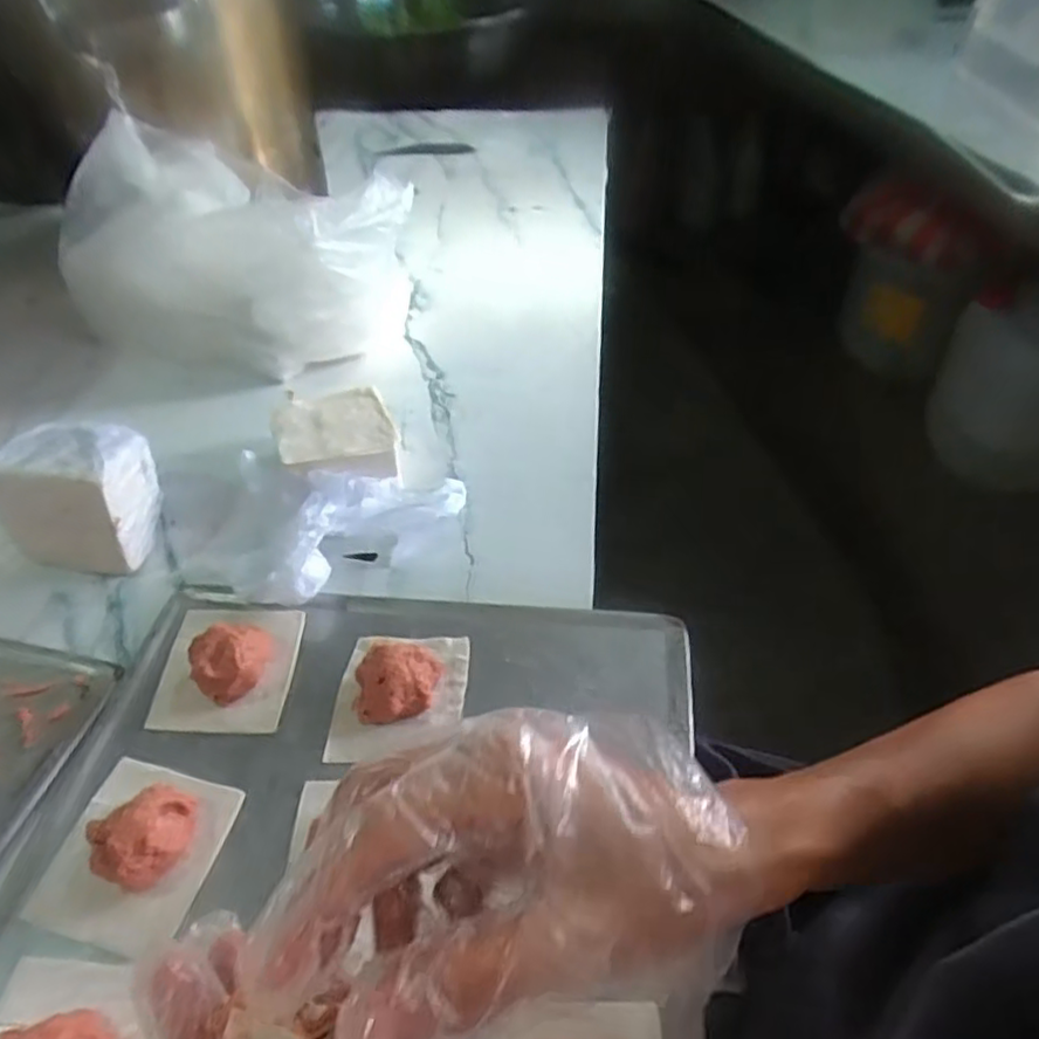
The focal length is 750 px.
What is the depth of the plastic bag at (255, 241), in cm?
64.4
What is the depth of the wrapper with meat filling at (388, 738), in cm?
42.4
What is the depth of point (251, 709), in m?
0.429
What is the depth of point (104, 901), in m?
0.350
